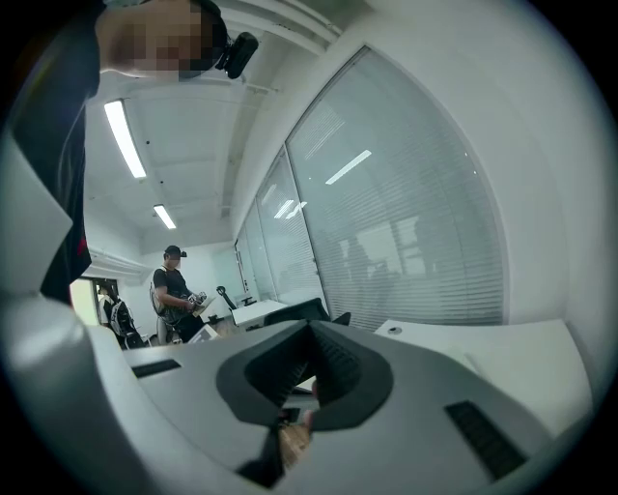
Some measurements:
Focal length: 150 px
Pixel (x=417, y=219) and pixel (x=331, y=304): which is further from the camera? pixel (x=331, y=304)
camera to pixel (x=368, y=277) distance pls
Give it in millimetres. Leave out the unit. 789
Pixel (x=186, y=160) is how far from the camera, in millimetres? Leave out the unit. 1977
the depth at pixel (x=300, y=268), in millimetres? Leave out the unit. 1344
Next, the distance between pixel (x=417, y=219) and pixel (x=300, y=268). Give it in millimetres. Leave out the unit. 1026
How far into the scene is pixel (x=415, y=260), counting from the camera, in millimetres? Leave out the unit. 570
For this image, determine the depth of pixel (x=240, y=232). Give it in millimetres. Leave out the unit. 3376
